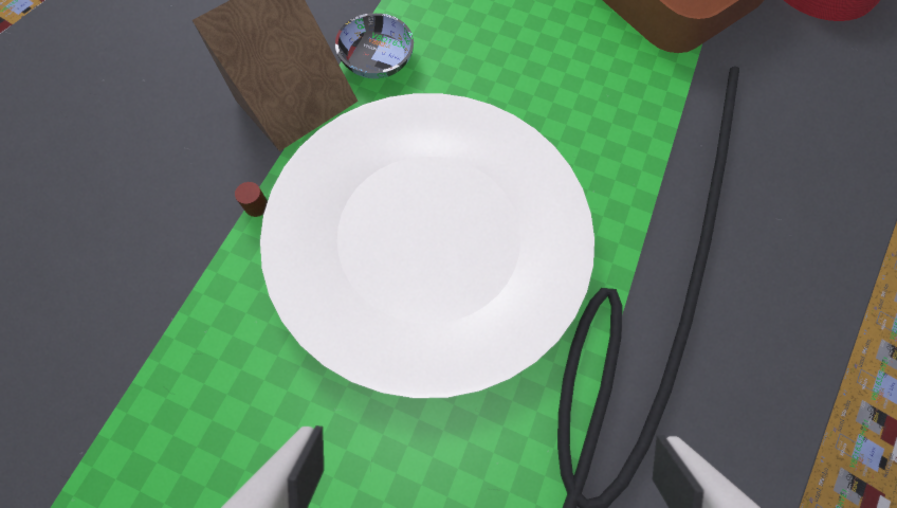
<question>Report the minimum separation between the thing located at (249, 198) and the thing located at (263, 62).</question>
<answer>0.035 m</answer>
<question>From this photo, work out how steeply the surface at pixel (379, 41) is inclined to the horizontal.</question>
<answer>0°</answer>
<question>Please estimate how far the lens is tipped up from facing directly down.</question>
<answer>22°</answer>
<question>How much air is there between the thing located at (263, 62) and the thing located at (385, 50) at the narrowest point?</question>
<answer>0.007 m</answer>
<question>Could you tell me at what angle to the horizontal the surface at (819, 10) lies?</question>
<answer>90°</answer>
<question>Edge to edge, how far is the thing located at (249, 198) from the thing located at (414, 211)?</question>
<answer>0.005 m</answer>
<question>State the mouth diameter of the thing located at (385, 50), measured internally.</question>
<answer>0.052 m</answer>
